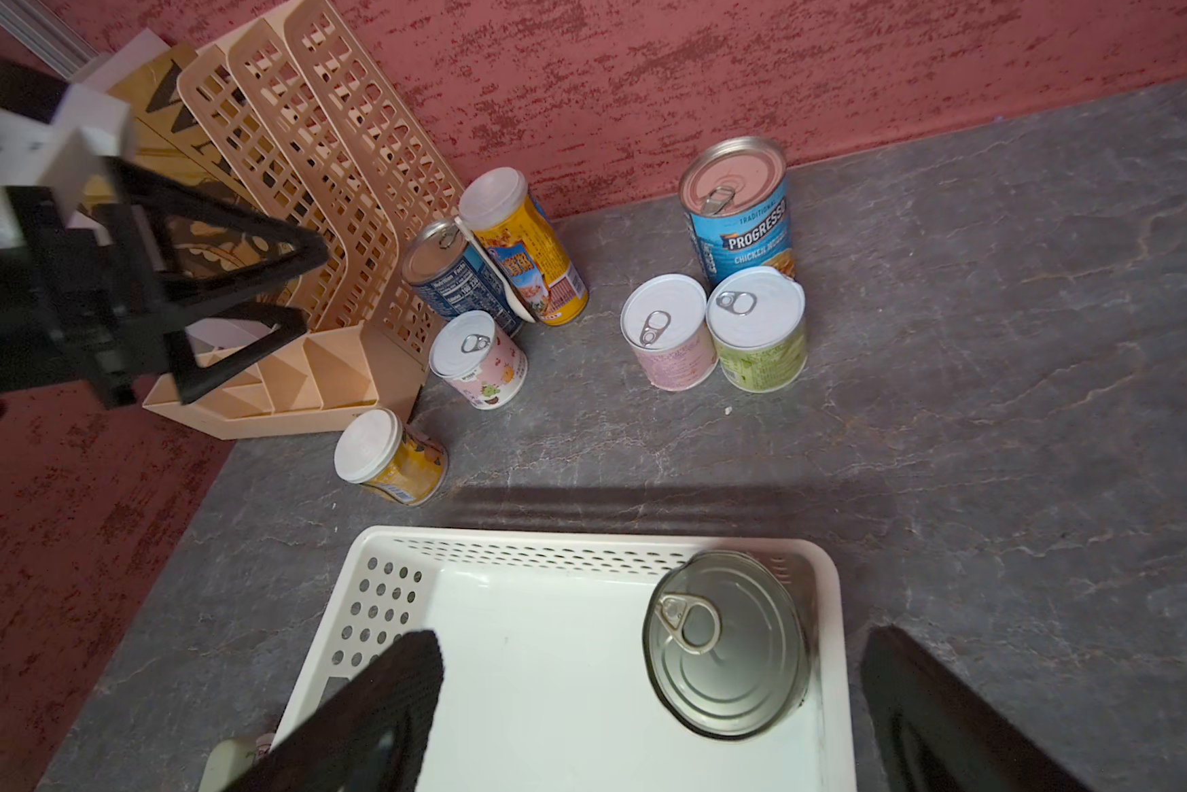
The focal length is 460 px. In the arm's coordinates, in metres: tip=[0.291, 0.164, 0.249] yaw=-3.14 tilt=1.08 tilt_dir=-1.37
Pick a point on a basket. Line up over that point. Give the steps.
Basket: pixel (554, 732)
Going straight down, the gripper lands at: (751, 693)
Error right in the picture ≈ -0.153 m
Error up in the picture ≈ -0.018 m
Picture right, in the arm's axes = (cos(yaw), sin(yaw)) = (cos(-3.14), sin(-3.14)) = (-1.000, -0.002)
Picture up, in the arm's axes = (-sin(yaw), cos(yaw)) = (0.002, -1.000)
Move = error right * picture right + error up * picture up = -0.153 * (-1.000, -0.002) + (-0.018) * (0.002, -1.000) = (0.153, 0.018) m
New position = tip + move = (0.291, 0.164) + (0.153, 0.018) = (0.444, 0.182) m
Length of the move = sqrt(0.153^2 + 0.018^2) = 0.154 m
Lined up to begin with (within 0.02 m)? 0.154 >= 0.02, so no
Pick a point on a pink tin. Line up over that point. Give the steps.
Pink tin: pixel (663, 315)
Going straight down, the gripper lands at: (751, 693)
Error right in the picture ≈ -0.051 m
Error up in the picture ≈ 0.254 m
Picture right, in the arm's axes = (cos(yaw), sin(yaw)) = (cos(-3.14), sin(-3.14)) = (-1.000, -0.002)
Picture up, in the arm's axes = (-sin(yaw), cos(yaw)) = (0.002, -1.000)
Move = error right * picture right + error up * picture up = -0.051 * (-1.000, -0.002) + 0.254 * (0.002, -1.000) = (0.052, -0.254) m
New position = tip + move = (0.291, 0.164) + (0.052, -0.254) = (0.343, -0.090) m
Length of the move = sqrt(0.052^2 + (-0.254)^2) = 0.259 m
Lined up to begin with (within 0.02 m)? 0.259 >= 0.02, so no
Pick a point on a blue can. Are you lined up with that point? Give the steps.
Blue can: pixel (736, 179)
Going straight down, the gripper lands at: (751, 693)
Error right in the picture ≈ 0.027 m (measured parallel to the ground, though from here the point appears left of the landing spot)
Error up in the picture ≈ 0.325 m
Picture right, in the arm's axes = (cos(yaw), sin(yaw)) = (cos(-3.14), sin(-3.14)) = (-1.000, -0.002)
Picture up, in the arm's axes = (-sin(yaw), cos(yaw)) = (0.002, -1.000)
Move = error right * picture right + error up * picture up = 0.027 * (-1.000, -0.002) + 0.325 * (0.002, -1.000) = (-0.026, -0.325) m
New position = tip + move = (0.291, 0.164) + (-0.026, -0.325) = (0.265, -0.161) m
Length of the move = sqrt((-0.026)^2 + (-0.325)^2) = 0.326 m
Lined up (within 0.02 m)? 0.326 >= 0.02, so no
